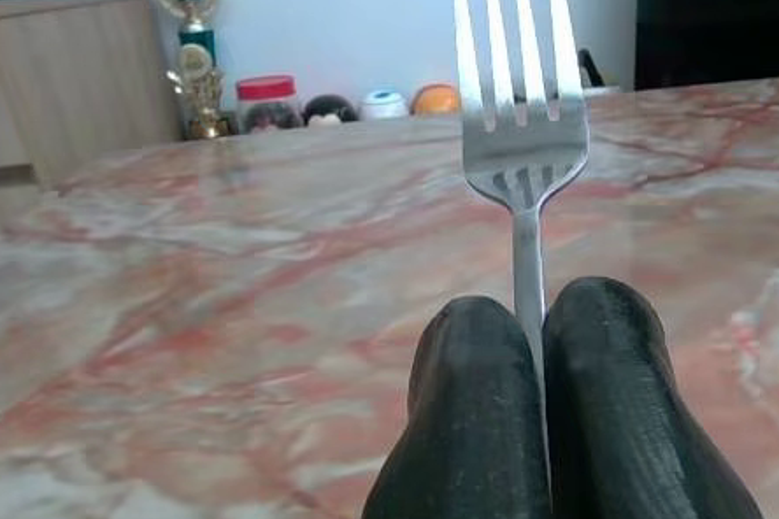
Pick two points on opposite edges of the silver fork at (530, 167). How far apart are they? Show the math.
Physical span ≈ 2.2 cm
Endpoints: (466, 172), (583, 164)
Span in the image = √((583 − 466)² + (172 − 164)²) = 117 px
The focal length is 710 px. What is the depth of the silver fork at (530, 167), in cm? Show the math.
Distance from the camera = focal length × physical span ÷ span in the image = 710 × 2.2 ÷ 117 = 13.4 cm
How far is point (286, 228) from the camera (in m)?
0.524
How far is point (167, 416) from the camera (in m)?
0.311
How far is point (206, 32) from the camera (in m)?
1.271
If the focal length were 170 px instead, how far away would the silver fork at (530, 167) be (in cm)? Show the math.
Distance from the camera = focal length × physical span ÷ span in the image = 170 × 2.2 ÷ 117 = 3.2 cm
